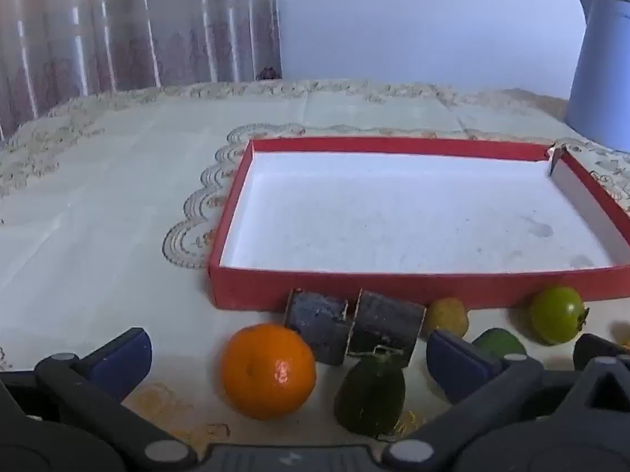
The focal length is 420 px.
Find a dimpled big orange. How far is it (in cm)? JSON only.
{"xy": [268, 369], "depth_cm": 17.1}
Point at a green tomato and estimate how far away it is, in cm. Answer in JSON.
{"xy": [558, 314], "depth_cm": 19.7}
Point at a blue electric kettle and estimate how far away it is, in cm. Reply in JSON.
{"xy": [614, 109], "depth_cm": 44.2}
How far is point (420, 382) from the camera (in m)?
0.197
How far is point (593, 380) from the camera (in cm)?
6.9
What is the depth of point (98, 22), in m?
0.827
